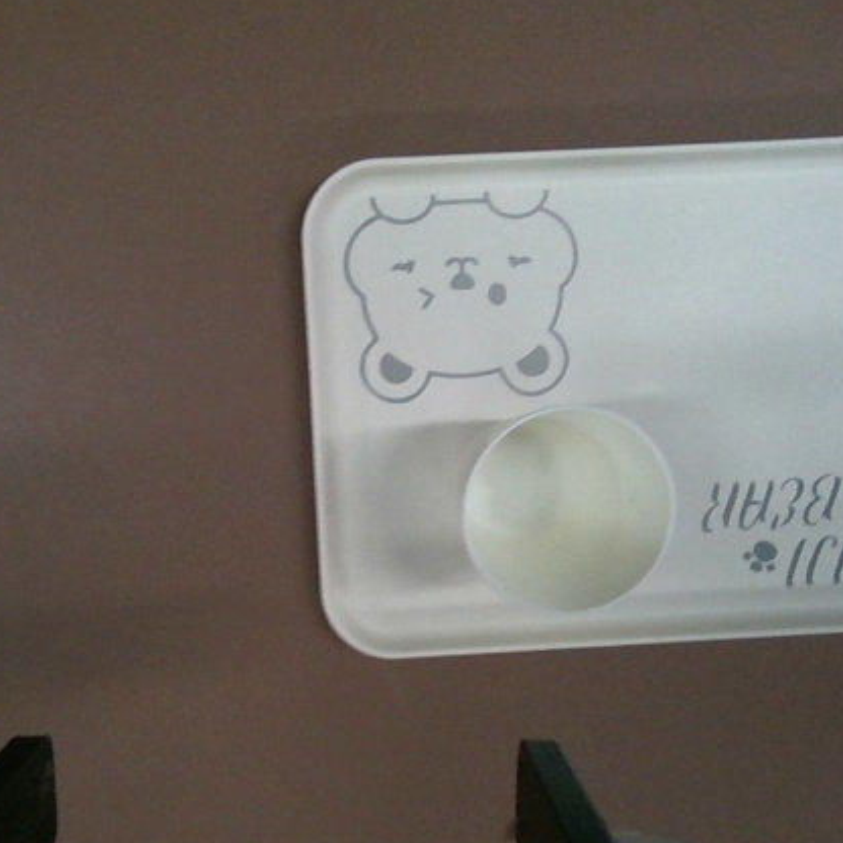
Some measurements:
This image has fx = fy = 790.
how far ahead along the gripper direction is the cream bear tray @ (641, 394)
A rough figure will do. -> 20 cm
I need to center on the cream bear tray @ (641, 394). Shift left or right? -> Right
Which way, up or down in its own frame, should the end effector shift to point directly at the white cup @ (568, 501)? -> Up
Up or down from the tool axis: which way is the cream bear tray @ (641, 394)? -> Up
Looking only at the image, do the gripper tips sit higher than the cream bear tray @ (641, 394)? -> No
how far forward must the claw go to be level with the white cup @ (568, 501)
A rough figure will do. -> 20 cm
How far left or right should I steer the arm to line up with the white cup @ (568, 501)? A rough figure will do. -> Right 12 cm
